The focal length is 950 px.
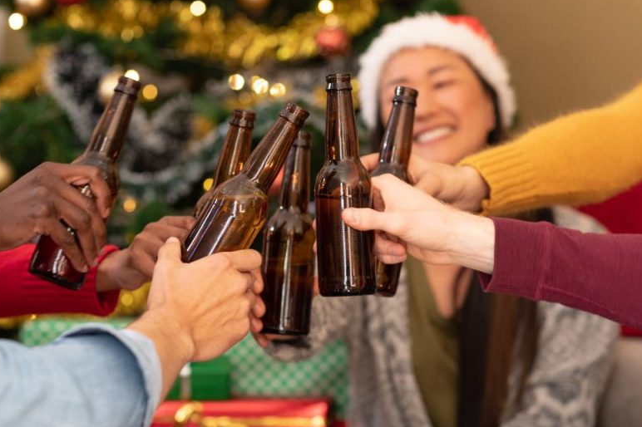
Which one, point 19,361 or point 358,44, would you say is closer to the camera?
point 19,361

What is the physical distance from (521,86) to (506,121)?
4.58 ft

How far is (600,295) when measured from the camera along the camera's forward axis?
0.99 metres

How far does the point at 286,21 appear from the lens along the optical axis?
2917 mm

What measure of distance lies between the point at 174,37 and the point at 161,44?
0.04m

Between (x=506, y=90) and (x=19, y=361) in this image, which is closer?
(x=19, y=361)

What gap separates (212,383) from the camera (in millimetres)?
1889

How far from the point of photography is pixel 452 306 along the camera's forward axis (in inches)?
68.7

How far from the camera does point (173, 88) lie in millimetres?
3107

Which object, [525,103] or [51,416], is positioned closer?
[51,416]

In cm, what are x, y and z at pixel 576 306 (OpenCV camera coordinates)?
(27, 10, 101)

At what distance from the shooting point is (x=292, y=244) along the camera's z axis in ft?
3.79

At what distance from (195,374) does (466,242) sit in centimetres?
100

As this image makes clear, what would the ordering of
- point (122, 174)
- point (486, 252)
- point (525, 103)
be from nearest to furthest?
point (486, 252), point (122, 174), point (525, 103)

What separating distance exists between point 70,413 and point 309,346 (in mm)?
806

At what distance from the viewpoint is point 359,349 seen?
5.82 ft

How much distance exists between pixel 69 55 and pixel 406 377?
150 centimetres

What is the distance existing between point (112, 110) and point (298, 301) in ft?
1.02

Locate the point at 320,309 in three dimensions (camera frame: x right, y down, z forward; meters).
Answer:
(0.00, 0.15, 1.53)

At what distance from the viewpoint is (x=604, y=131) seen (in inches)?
55.2

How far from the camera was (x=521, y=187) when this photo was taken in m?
1.32

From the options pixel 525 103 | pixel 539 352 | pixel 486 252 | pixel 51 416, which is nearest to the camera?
pixel 51 416

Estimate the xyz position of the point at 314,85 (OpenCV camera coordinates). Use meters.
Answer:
(-0.02, -0.35, 2.63)
